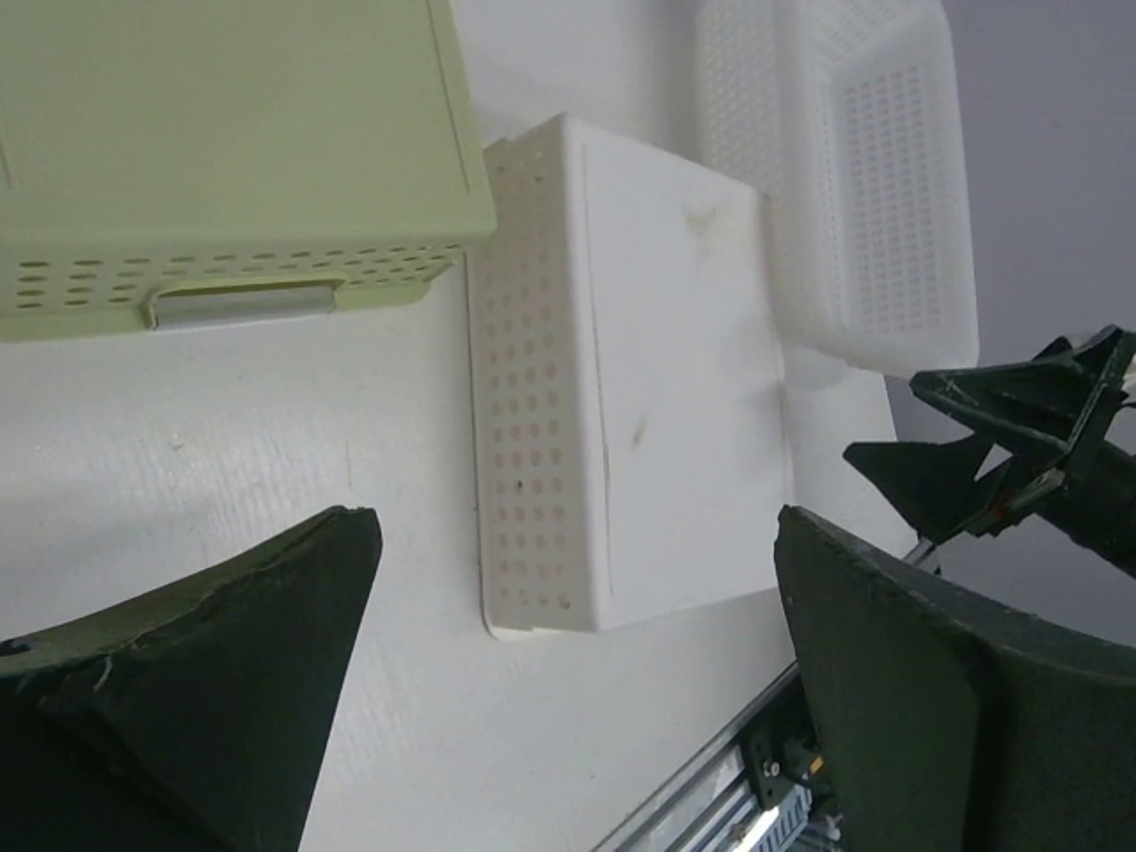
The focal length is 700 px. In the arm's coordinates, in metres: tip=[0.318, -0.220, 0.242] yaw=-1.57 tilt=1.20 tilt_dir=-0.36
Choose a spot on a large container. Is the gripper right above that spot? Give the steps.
Large container: at (245, 158)
Going straight down, the gripper lands at: (247, 537)
Offset right in the image ~ -0.038 m
Offset up in the image ~ 0.133 m
Image right, in the arm's axes = (cos(yaw), sin(yaw)) = (cos(-1.57), sin(-1.57)) = (0.001, -1.000)
Image up, in the arm's axes = (-sin(yaw), cos(yaw)) = (1.000, 0.001)
Move = offset right * image right + offset up * image up = -0.038 * (0.001, -1.000) + 0.133 * (1.000, 0.001) = (0.133, 0.038) m
Goal = tip + move = (0.318, -0.220) + (0.133, 0.038) = (0.451, -0.182) m
Length of the move = sqrt(0.133**2 + 0.038**2) = 0.138 m
Lined up (within 0.02 m)? 0.138 >= 0.02, so no
